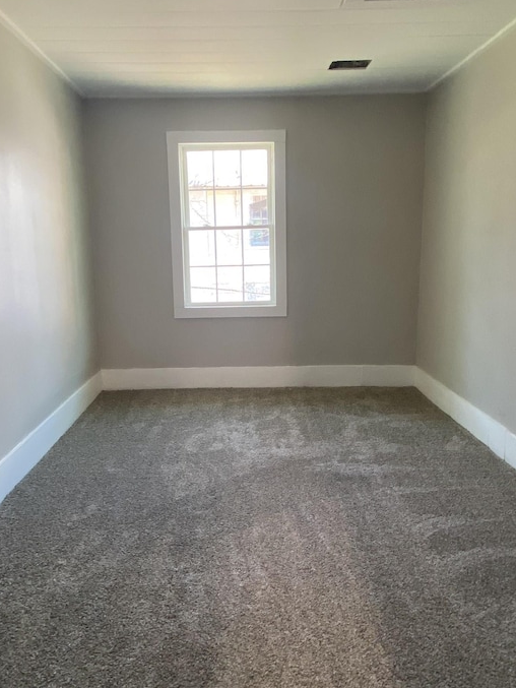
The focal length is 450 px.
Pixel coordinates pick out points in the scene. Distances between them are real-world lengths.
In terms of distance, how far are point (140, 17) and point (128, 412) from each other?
2484mm

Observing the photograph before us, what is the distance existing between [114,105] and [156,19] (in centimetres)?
141

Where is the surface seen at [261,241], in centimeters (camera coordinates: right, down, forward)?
(3, -87, 372)

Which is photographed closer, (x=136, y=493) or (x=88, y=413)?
(x=136, y=493)

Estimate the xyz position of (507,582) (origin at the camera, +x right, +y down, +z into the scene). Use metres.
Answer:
(0.88, 0.84, 1.72)

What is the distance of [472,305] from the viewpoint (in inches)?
115

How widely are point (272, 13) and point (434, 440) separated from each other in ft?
8.34

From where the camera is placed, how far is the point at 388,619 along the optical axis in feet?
5.08

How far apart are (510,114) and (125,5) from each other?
2.06 metres

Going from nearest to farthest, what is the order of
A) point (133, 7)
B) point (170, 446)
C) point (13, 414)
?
point (133, 7)
point (13, 414)
point (170, 446)

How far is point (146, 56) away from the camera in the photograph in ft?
8.33

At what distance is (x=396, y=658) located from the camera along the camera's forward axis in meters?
1.41

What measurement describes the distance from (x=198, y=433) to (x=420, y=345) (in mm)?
1986

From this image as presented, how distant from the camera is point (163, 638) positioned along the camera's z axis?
145 centimetres

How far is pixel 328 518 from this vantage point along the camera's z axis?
2.08m

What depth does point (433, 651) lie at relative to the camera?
4.71 ft

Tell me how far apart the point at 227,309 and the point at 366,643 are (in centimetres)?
262

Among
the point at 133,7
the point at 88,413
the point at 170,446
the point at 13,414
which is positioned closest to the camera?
the point at 133,7

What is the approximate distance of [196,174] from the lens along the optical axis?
3.59 metres

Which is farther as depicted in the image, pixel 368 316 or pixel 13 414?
pixel 368 316

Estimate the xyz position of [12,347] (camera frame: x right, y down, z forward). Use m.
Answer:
(-1.28, 0.01, 2.28)

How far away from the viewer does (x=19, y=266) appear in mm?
2323
